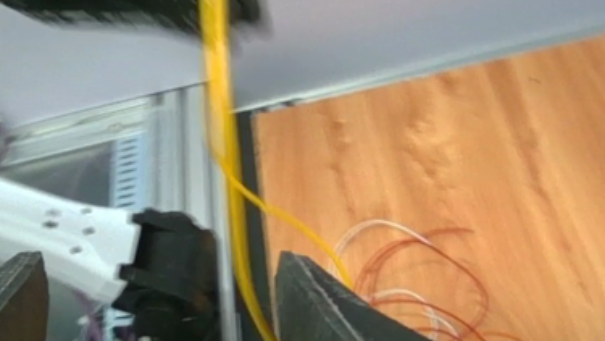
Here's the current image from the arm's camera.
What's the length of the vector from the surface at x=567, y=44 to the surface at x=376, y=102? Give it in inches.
Straight line: 7.6 in.

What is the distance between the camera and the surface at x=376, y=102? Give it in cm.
Roughly 76.9 cm from the viewpoint.

